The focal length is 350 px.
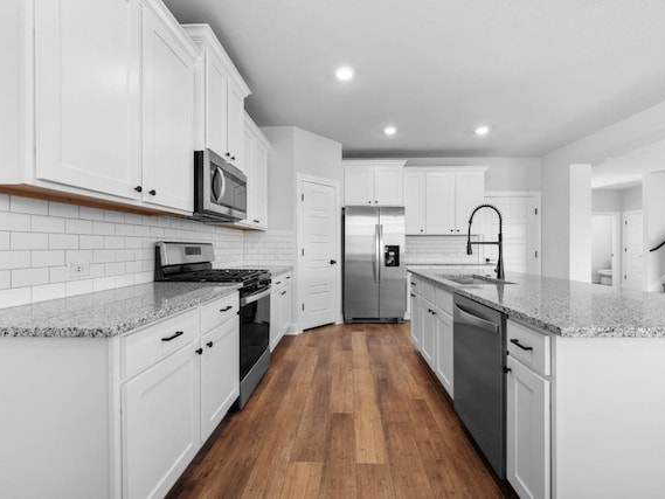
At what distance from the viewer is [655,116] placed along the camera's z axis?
143 inches

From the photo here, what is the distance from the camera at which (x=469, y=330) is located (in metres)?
1.84

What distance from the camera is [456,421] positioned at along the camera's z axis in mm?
2161

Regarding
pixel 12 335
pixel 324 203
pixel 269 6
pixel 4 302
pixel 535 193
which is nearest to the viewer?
pixel 12 335

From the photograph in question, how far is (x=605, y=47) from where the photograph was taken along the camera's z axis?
258cm

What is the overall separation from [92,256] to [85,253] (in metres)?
0.05

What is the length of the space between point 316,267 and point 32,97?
364cm

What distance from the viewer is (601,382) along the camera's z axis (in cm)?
111

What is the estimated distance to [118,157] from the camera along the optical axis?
1528mm

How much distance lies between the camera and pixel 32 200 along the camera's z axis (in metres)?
1.50

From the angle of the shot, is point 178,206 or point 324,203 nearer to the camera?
point 178,206

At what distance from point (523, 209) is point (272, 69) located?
471 cm

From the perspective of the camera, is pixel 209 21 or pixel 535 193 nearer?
pixel 209 21

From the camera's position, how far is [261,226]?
13.1 ft

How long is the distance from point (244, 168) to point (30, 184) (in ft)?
7.09

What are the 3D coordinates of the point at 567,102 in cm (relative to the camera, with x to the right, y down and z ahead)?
(248, -155, 358)

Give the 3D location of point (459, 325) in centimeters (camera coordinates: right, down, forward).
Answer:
(75, 44, 200)

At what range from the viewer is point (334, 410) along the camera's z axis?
2321 mm

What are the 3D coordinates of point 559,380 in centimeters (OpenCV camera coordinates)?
(74, 43, 112)

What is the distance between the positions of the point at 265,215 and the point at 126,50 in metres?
2.72

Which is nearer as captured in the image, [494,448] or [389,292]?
[494,448]

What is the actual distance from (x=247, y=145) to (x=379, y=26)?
1.70m

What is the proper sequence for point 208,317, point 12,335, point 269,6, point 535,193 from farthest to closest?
point 535,193, point 269,6, point 208,317, point 12,335
